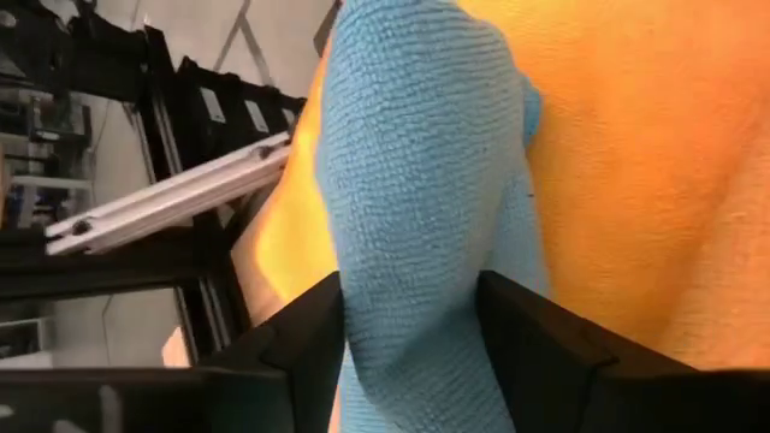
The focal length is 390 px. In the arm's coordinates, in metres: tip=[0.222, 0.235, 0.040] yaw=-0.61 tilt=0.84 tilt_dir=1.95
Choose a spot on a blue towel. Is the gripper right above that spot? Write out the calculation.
Blue towel: at (409, 241)
Going straight down, the gripper lands at: (419, 284)
Gap right in the image: about 0.010 m (measured in the arm's xy plane; from this camera angle, the point appears left of the landing spot)
Gap up in the image: about 0.012 m
Image right, in the arm's axes = (cos(yaw), sin(yaw)) = (cos(-0.61), sin(-0.61)) = (0.820, -0.573)
Image up, in the arm's axes = (-sin(yaw), cos(yaw)) = (0.573, 0.820)
Move = gap right * image right + gap up * image up = 0.010 * (0.820, -0.573) + 0.012 * (0.573, 0.820) = (0.015, 0.004) m
Goal = tip + move = (0.222, 0.235) + (0.015, 0.004) = (0.237, 0.239) m
Distance to move = sqrt(0.015^2 + 0.004^2) = 0.016 m
Lined up (within 0.02 m)? 0.016 < 0.02, so yes
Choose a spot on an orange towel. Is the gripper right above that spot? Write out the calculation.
Orange towel: at (626, 156)
Going straight down, the gripper lands at: (419, 284)
Gap right in the image: about 0.044 m
Gap up in the image: about 0.037 m
Image right, in the arm's axes = (cos(yaw), sin(yaw)) = (cos(-0.61), sin(-0.61)) = (0.820, -0.573)
Image up, in the arm's axes = (-sin(yaw), cos(yaw)) = (0.573, 0.820)
Move = gap right * image right + gap up * image up = 0.044 * (0.820, -0.573) + 0.037 * (0.573, 0.820) = (0.057, 0.005) m
Goal = tip + move = (0.222, 0.235) + (0.057, 0.005) = (0.279, 0.240) m
Distance to move = sqrt(0.057^2 + 0.005^2) = 0.057 m
Lined up (within 0.02 m)? 0.057 >= 0.02, so no
